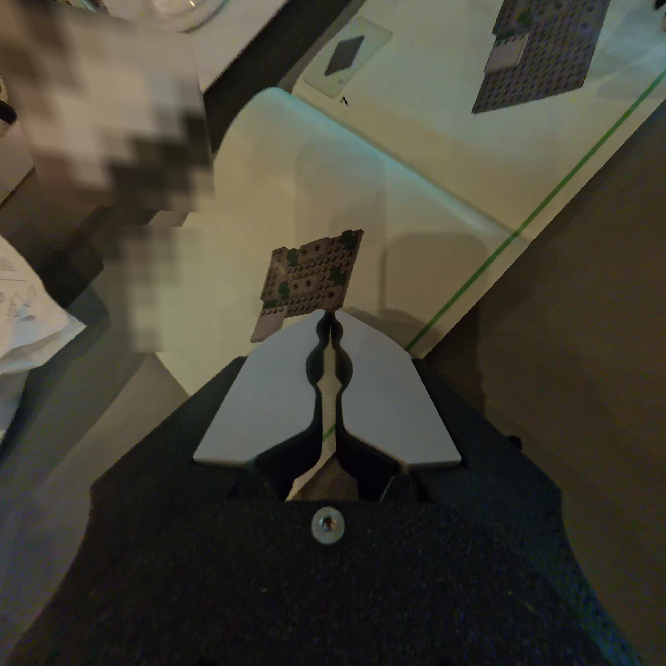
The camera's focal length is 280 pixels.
how far between the spot at (270, 556) and the spot at (426, 303)
a: 0.125 metres
b: 0.193 metres
c: 0.466 metres
d: 0.300 metres
Answer: a
The spot at (261, 55) — depth?
a: 0.512 metres
b: 0.202 metres
c: 0.322 metres
Answer: b
Report the point-to-point distance between the spot at (261, 55) and the spot at (188, 18).
a: 0.032 metres
b: 0.015 metres
c: 0.071 metres
d: 0.007 metres
Answer: c
How far away from the viewer does the spot at (100, 385) sit?
a: 0.044 metres
b: 0.412 metres
c: 0.196 metres
d: 0.093 metres
Answer: c
Which of the spot at (426, 303) and the spot at (270, 556) is at the front, depth-wise?
a: the spot at (426, 303)
b: the spot at (270, 556)
Answer: b
How far into the scene is the spot at (645, 262), counting from the camera?
a: 0.067 metres
b: 0.498 metres
c: 0.130 metres
d: 0.255 metres
Answer: c
